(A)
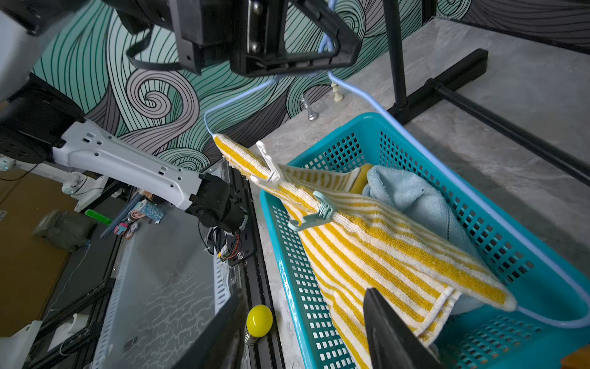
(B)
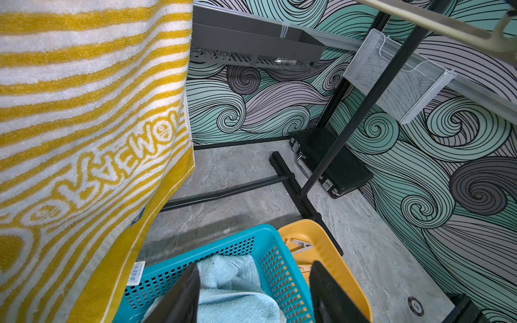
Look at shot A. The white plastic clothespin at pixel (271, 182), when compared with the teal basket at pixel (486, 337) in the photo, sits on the left.
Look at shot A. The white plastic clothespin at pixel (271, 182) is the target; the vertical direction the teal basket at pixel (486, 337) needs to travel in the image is up.
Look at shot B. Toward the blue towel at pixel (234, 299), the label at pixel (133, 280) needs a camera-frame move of 16 centimetres right, 5 centimetres down and 3 centimetres forward.
